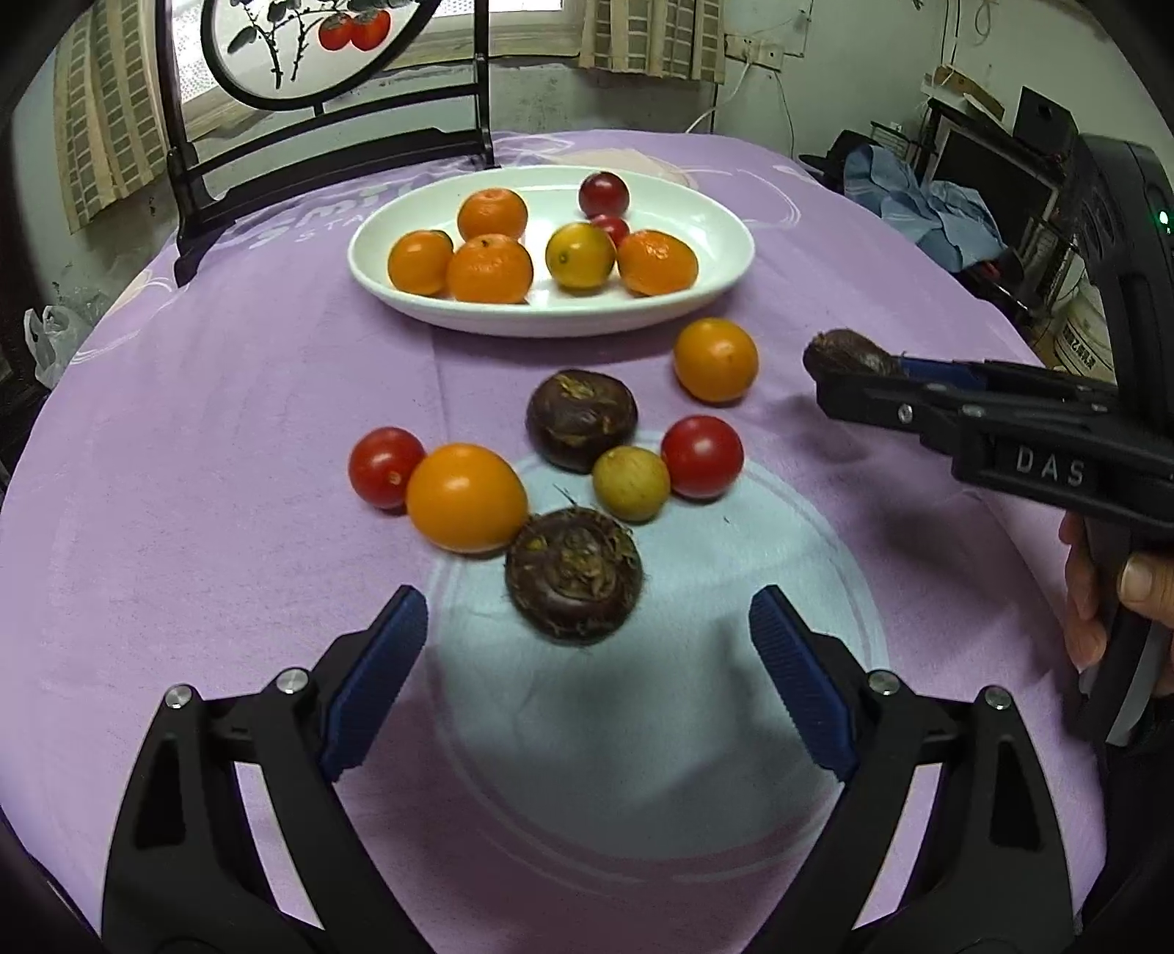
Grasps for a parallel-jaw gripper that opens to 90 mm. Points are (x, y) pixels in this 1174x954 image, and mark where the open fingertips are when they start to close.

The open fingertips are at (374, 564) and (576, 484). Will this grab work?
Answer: Yes

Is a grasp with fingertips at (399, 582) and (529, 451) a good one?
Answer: Yes

